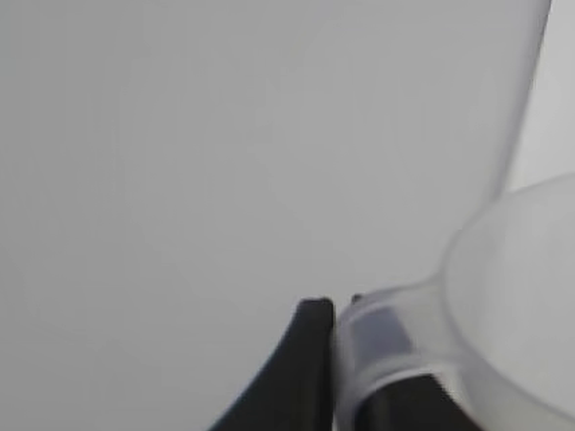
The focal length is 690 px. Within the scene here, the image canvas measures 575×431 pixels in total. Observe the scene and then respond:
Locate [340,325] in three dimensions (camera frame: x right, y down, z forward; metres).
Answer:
(0.009, 0.018, 0.112)

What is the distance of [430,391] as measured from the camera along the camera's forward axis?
0.090 metres

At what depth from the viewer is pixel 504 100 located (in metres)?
0.549

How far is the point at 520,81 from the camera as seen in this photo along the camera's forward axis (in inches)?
22.06

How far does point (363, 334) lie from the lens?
0.344ft

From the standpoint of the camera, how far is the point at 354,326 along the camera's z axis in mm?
109

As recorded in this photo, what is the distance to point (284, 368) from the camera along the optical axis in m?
0.096

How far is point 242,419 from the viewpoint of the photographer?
8.5 cm

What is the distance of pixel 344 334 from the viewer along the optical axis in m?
0.112

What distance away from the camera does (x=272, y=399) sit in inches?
3.49
